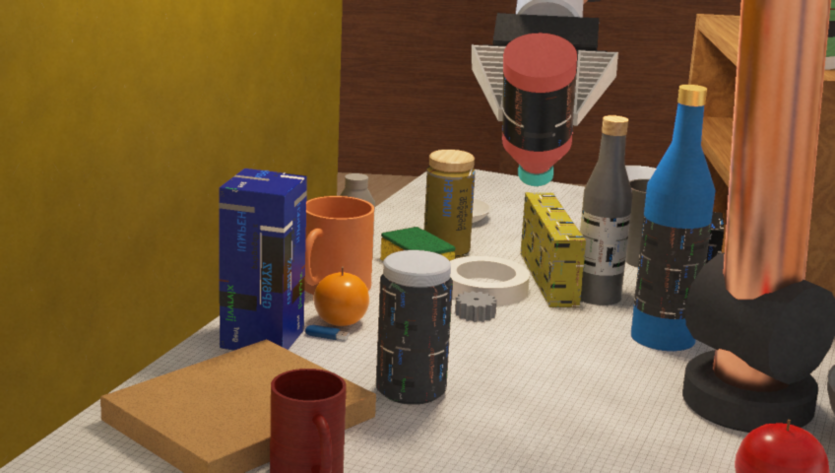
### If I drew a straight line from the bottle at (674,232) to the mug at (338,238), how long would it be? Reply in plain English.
40cm or so.

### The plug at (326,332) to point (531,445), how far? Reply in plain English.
Looks like 32cm.

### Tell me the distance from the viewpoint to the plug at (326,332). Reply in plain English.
That's 149cm.

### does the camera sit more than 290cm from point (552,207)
no

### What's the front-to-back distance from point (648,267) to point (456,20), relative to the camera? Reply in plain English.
Around 332cm deeper.

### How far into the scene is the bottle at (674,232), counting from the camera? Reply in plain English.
I'd say 146cm.

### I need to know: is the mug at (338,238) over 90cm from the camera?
yes

